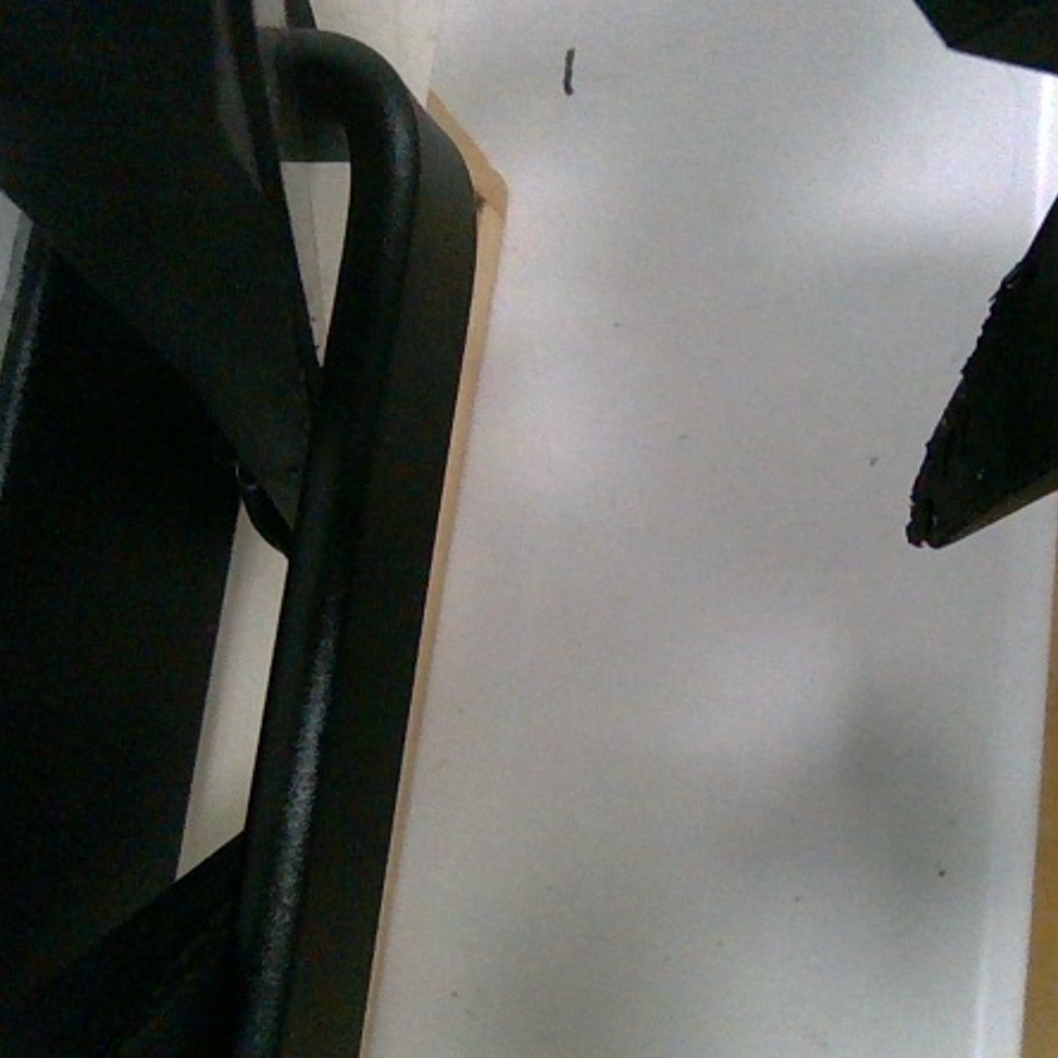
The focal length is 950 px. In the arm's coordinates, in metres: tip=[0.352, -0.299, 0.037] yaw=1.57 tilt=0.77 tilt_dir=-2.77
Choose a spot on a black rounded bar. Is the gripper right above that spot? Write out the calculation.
Black rounded bar: at (344, 599)
Going straight down, the gripper lands at: (854, 772)
Error right in the image ≈ -0.024 m
Error up in the image ≈ 0.015 m
Image right, in the arm's axes = (cos(yaw), sin(yaw)) = (cos(1.57), sin(1.57)) = (0.001, 1.000)
Image up, in the arm's axes = (-sin(yaw), cos(yaw)) = (-1.000, 0.001)
Move = error right × image right + error up × image up = -0.024 × (0.001, 1.000) + 0.015 × (-1.000, 0.001) = (-0.015, -0.024) m
Goal = tip + move = (0.352, -0.299) + (-0.015, -0.024) = (0.337, -0.323) m
Length of the move = √((-0.015)² + (-0.024)²) = 0.028 m
Lined up (within 0.02 m)? 0.028 ≥ 0.02, so no
